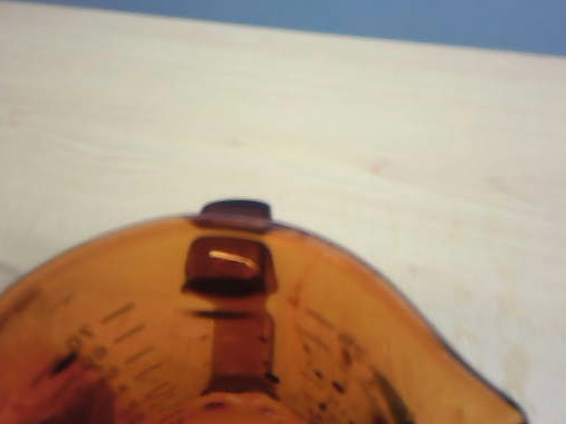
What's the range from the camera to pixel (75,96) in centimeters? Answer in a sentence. The depth is 38.8 cm.
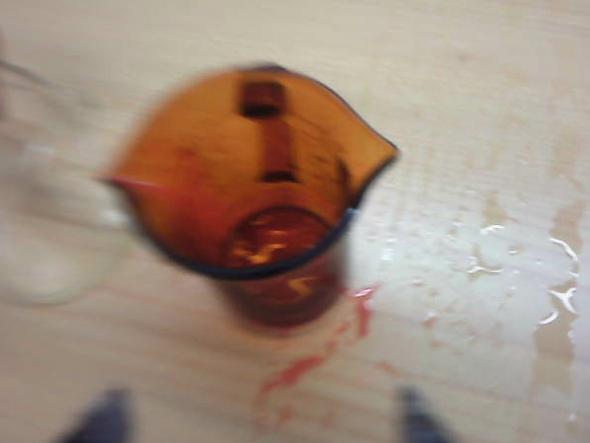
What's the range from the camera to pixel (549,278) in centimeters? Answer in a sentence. The depth is 15.2 cm.
